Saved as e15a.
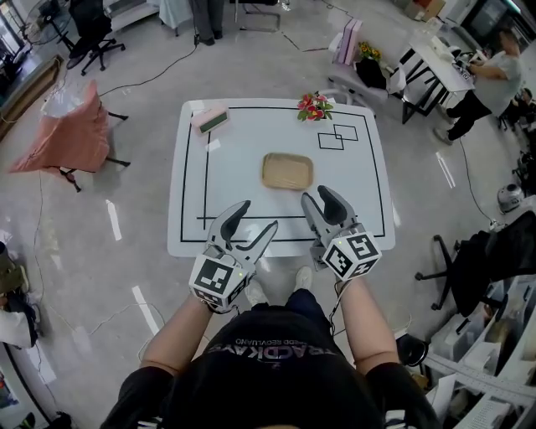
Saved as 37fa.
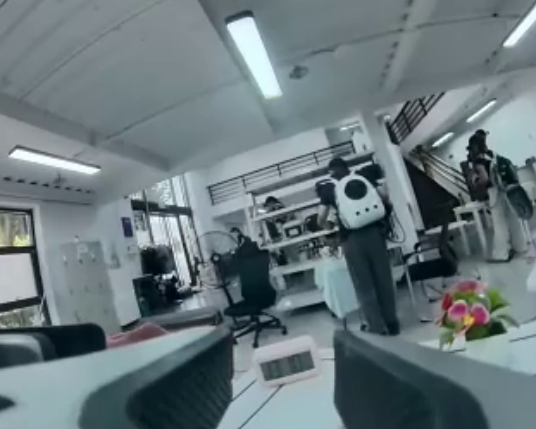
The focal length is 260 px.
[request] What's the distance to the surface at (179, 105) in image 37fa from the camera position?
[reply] Approximately 286 centimeters.
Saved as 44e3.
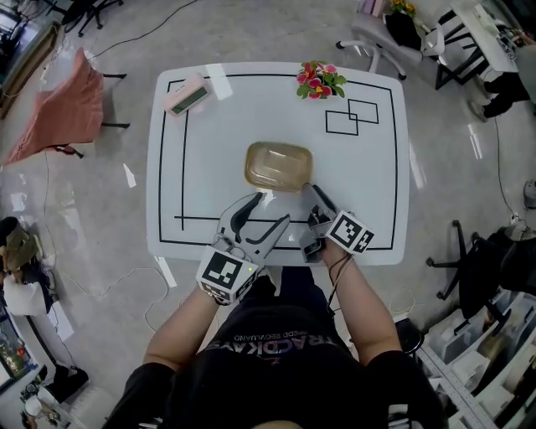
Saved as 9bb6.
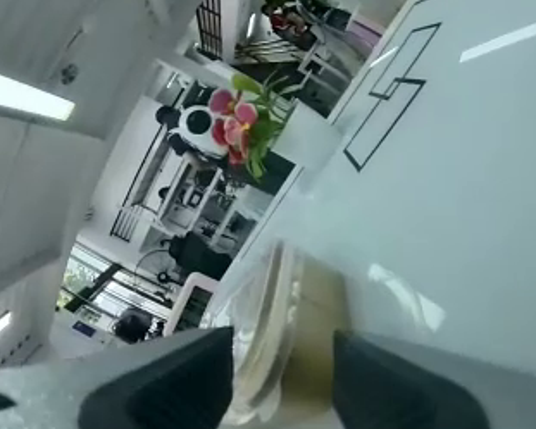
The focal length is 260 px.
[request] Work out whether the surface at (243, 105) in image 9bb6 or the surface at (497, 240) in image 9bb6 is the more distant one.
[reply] The surface at (243, 105) in image 9bb6 is deeper.
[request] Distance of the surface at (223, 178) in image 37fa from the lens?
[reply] 444 centimeters.
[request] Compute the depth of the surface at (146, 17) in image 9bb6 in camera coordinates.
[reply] Looks like 282 centimeters.
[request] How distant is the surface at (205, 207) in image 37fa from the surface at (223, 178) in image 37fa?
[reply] Around 58 centimeters.
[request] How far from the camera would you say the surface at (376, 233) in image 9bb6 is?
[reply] The depth is 16 centimeters.
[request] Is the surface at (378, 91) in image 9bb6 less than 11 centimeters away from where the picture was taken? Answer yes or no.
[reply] no
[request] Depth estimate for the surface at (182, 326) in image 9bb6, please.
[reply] Approximately 44 centimeters.
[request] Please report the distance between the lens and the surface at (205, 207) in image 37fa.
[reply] Its depth is about 441 centimeters.
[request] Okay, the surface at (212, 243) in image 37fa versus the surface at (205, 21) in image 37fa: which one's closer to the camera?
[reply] the surface at (205, 21) in image 37fa
